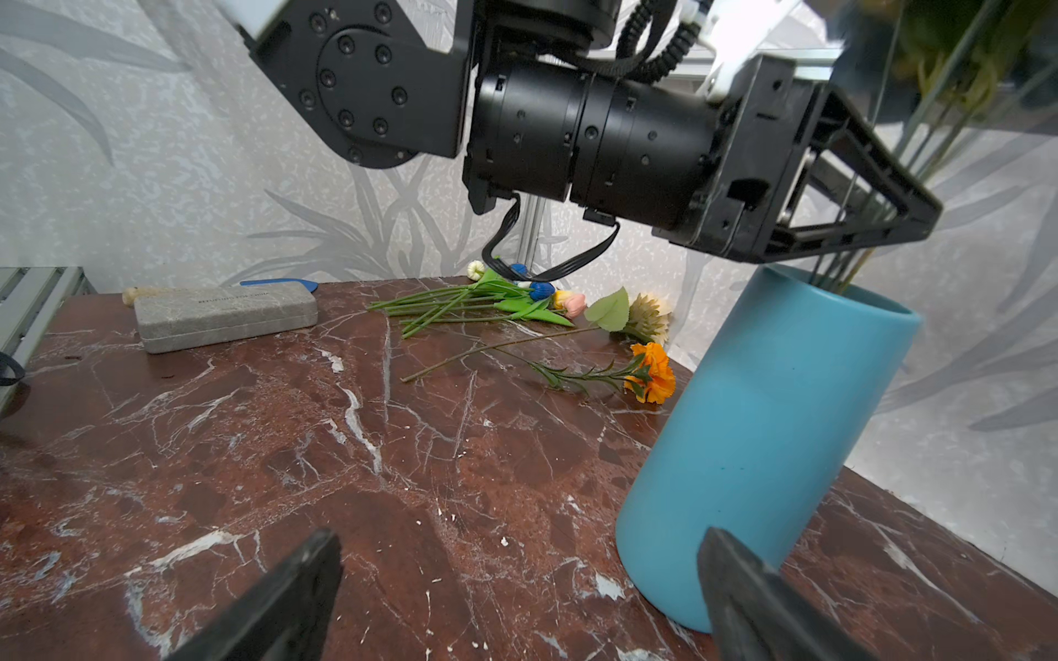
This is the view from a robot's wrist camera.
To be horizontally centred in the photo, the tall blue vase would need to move left.
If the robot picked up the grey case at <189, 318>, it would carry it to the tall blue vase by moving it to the right in the frame.
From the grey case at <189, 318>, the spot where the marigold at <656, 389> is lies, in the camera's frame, 0.515 metres right, 0.081 metres down and 0.085 metres forward.
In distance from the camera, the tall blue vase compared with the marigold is closer.
